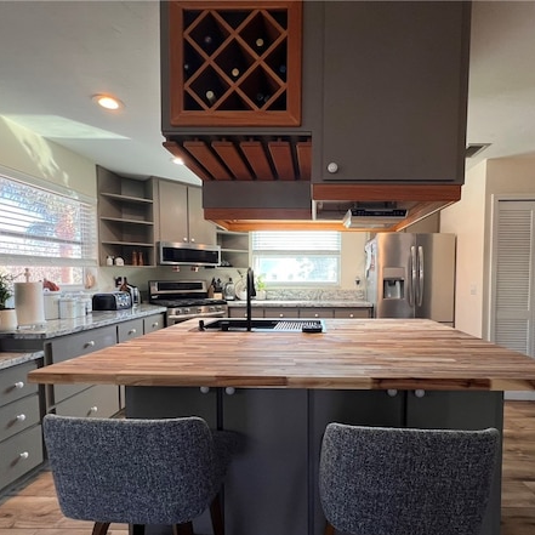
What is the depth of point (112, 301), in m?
3.432
